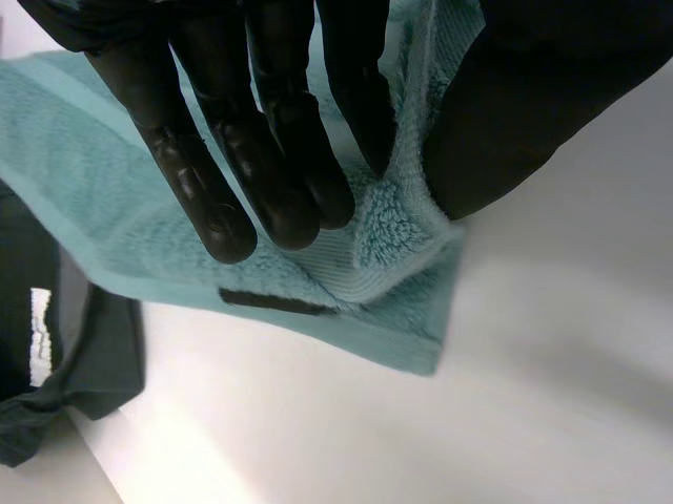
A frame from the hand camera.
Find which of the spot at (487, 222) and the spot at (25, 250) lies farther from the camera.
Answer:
The spot at (25, 250) is further away.
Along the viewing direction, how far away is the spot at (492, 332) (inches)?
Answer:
Around 6.7 in.
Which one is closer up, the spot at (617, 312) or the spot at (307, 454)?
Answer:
Should be the spot at (617, 312).
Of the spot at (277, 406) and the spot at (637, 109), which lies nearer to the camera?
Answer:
It looks like the spot at (637, 109) is nearer.
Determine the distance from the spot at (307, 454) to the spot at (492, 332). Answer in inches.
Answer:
Close to 4.7 in.
